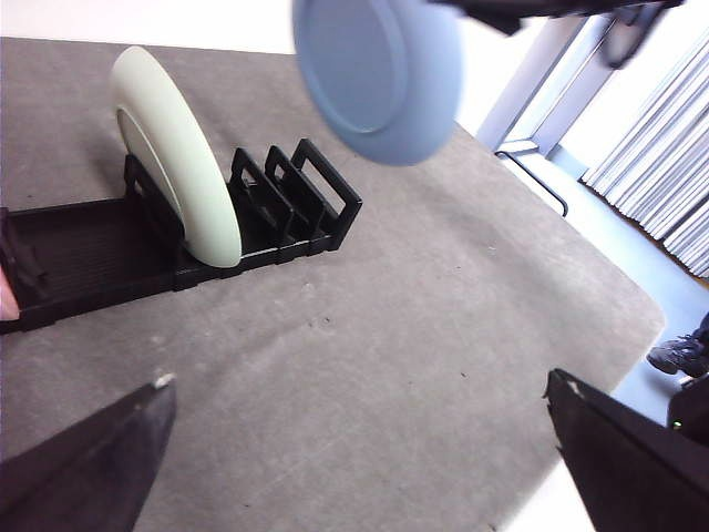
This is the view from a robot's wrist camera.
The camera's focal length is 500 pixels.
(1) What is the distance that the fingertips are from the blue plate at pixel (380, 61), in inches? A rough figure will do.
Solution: 11
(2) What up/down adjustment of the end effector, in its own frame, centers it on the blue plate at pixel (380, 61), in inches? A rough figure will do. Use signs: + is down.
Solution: -3
